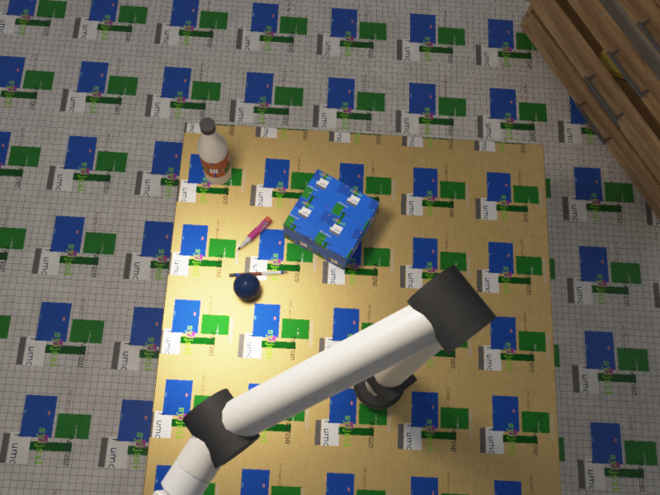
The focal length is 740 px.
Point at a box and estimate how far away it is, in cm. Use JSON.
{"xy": [330, 219], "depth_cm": 153.0}
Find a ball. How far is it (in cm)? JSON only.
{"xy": [246, 285], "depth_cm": 150.7}
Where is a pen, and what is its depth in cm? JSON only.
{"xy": [260, 273], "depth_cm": 156.6}
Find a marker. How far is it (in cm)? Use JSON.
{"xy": [256, 231], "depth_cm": 158.6}
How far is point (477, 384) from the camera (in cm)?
152.7
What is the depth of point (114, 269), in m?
2.253
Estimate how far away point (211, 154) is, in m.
1.490
